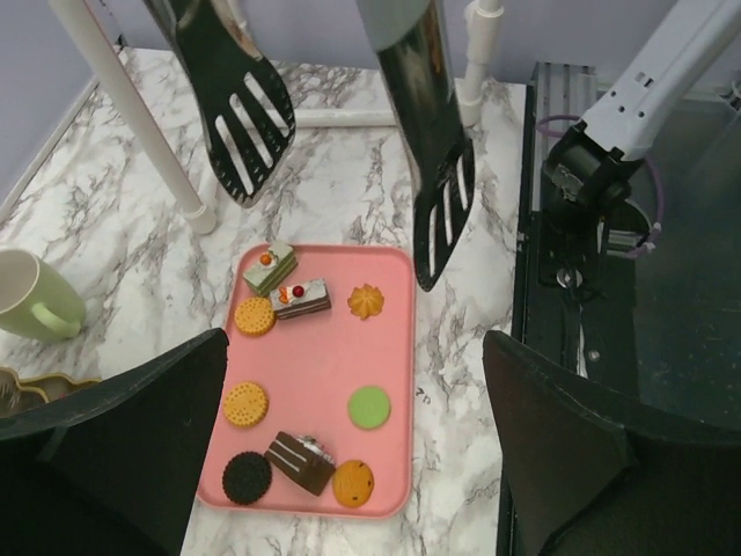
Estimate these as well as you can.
(1) Looking at the front of a transparency of this image, is the yellow pastry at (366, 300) on the right or left of the green mug?
Solution: right
(2) If a tracker's offset is estimated x minus true x (rightward positive), and it put the estimate on the yellow pastry when the truth was the green mug, is the offset negative or positive?
Solution: positive
